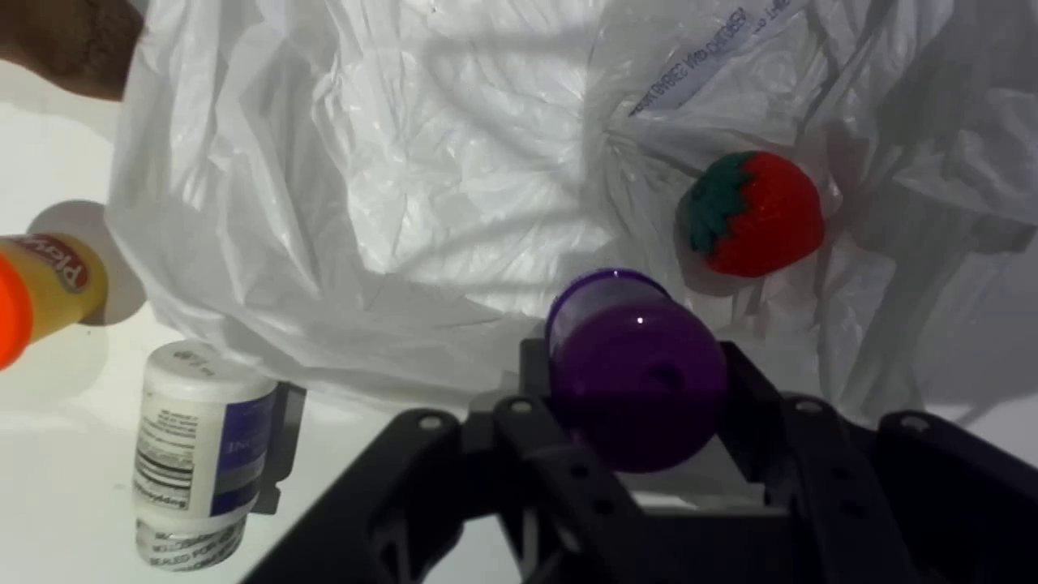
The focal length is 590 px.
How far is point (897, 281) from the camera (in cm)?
20.5
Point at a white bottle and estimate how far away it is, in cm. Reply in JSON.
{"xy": [202, 455], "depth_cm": 21.7}
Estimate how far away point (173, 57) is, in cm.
19.8
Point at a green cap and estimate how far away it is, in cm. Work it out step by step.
Position in the image: (716, 206)
Opposite edges: (689, 242), (750, 151)
Apparent size = √((750 − 689)² + (242 − 151)²) = 110 px
Actual size ≈ 3.8 cm
Depth = focal length × actual size ÷ apparent size = 590 × 3.8 ÷ 110 = 20.4 cm
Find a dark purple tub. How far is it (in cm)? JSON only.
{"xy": [636, 382], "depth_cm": 14.5}
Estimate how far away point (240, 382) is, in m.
0.219
